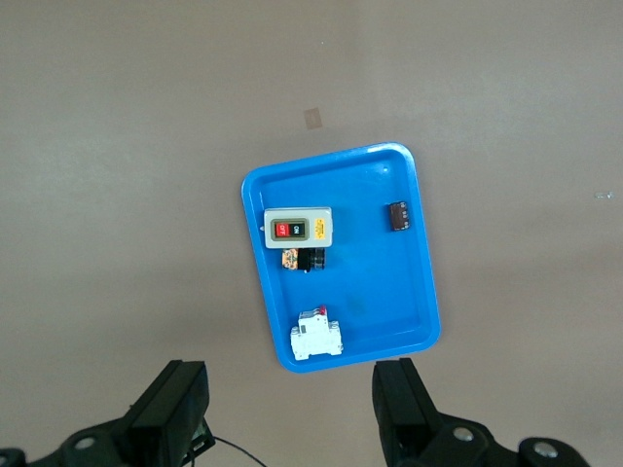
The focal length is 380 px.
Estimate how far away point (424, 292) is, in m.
0.593
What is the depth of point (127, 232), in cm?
60.8
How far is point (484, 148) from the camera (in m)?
0.587
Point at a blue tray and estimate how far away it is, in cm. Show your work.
Pixel: (375, 287)
Endpoints: (323, 156), (364, 361)
Apparent span = √((364 - 323)² + (361 - 156)²) = 209 px
Real span ≈ 32.8 cm
Distance from the camera = focal length × real span / apparent span = 380 × 32.8 / 209 = 59.6 cm
